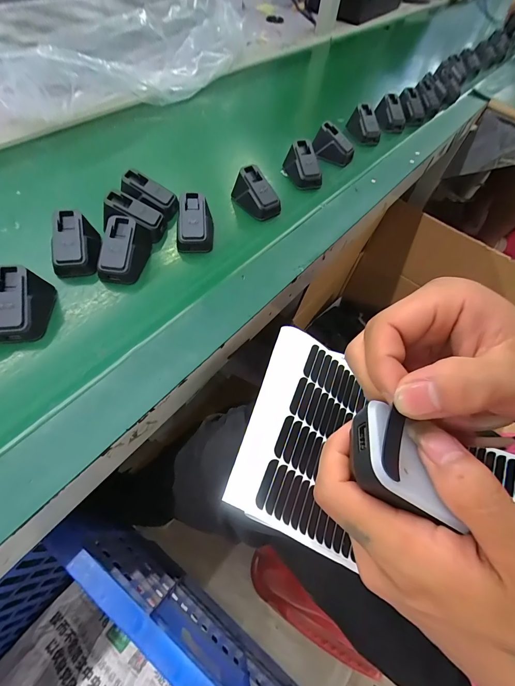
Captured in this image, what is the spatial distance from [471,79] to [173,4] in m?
0.658

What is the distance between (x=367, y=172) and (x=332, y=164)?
0.192 feet

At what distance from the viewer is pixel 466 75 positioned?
669 millimetres

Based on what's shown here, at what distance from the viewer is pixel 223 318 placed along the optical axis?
1.038 ft

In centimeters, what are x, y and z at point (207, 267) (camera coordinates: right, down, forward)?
(-6.0, -9.1, 36.6)

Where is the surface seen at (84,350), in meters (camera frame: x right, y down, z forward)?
(-0.162, 0.007, 0.284)

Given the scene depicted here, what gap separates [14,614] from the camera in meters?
0.408

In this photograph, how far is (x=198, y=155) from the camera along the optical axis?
73.1 cm

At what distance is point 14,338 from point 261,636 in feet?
2.887

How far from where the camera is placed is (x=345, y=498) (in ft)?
0.436

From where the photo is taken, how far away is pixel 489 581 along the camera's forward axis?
112mm

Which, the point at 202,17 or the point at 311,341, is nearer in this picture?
the point at 311,341

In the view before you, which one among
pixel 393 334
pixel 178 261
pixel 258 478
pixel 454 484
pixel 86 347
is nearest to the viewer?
pixel 454 484

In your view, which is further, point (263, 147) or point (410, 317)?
point (263, 147)

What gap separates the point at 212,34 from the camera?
65.7cm

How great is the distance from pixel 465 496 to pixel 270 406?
159 millimetres

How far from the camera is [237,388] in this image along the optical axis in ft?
3.404

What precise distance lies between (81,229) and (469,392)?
1.225 feet

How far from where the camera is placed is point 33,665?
435 mm

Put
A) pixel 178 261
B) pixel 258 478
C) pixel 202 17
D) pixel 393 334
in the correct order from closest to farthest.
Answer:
pixel 393 334
pixel 258 478
pixel 178 261
pixel 202 17

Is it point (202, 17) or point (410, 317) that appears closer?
point (410, 317)

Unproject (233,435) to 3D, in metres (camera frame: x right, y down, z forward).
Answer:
(-0.022, 0.083, 0.273)

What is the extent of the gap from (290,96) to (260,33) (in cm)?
35.4
